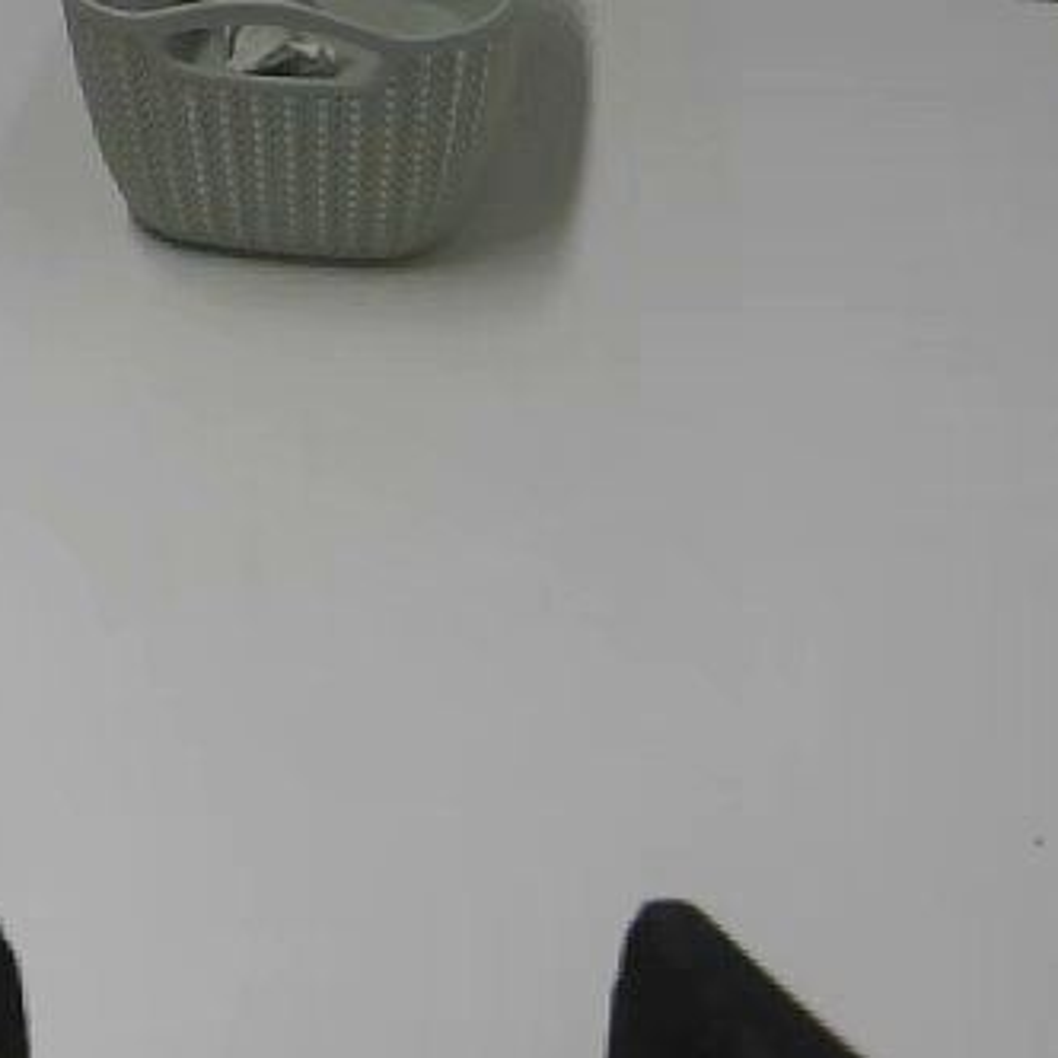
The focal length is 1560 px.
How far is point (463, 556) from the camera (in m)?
0.447
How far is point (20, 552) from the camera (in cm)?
44.7
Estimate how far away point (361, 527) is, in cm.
45.4
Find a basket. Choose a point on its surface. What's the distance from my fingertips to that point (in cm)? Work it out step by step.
Where the fingertips would meet: pixel (326, 1035), depth: about 12.1 cm
Basket: pixel (352, 167), depth: about 49.5 cm
Ahead = object depth - fingertip depth = 49.5 - 12.1 = 37.4 cm
Right of the fingertips: about 0.4 cm
Down from the fingertips: about -19.6 cm
Distance = sqrt(ahead^2 + right^2 + down^2) = sqrt(37.4^2 + 0.4^2 + (-19.6)^2) = 42.2 cm
